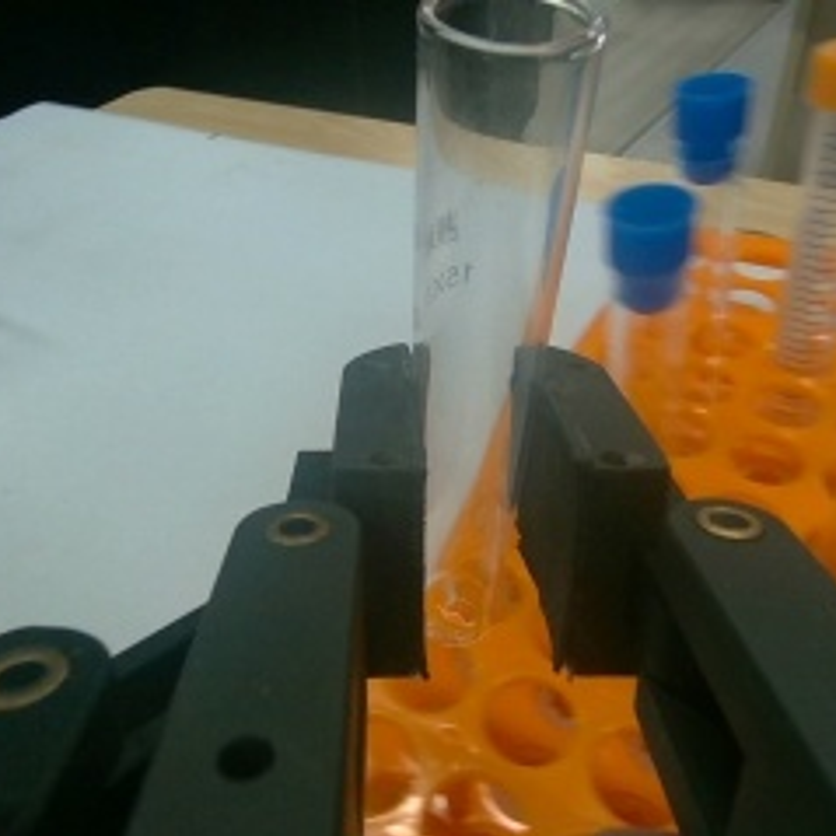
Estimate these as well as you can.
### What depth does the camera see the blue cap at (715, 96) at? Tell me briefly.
158 millimetres from the camera.

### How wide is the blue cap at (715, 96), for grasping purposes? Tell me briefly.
Maybe 14 millimetres.

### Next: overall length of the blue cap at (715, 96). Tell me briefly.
Around 22 millimetres long.

